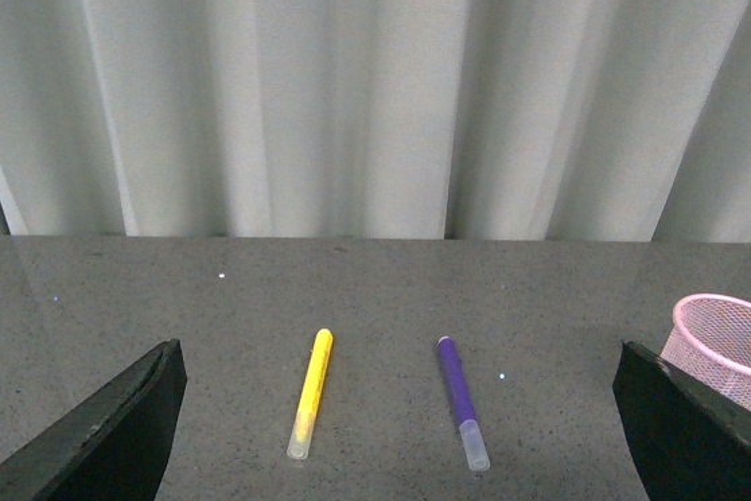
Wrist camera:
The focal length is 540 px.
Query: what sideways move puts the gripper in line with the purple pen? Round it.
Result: 9 centimeters right, more or less.
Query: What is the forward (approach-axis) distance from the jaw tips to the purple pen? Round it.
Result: It's 25 centimeters.
